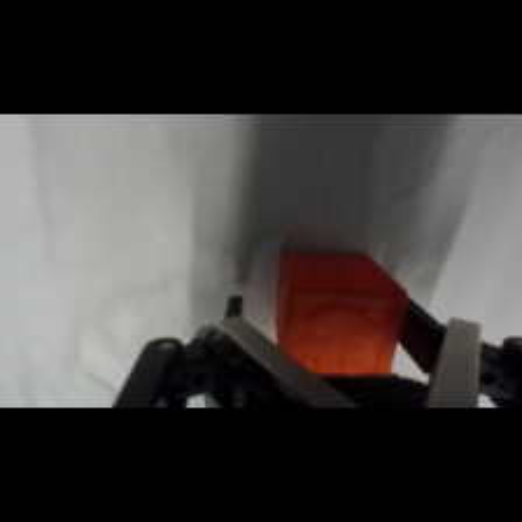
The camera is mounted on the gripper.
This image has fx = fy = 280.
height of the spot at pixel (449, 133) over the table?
It's 0 millimeters up.
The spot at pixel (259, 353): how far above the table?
Its height is 86 millimeters.
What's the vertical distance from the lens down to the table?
It's 163 millimeters up.
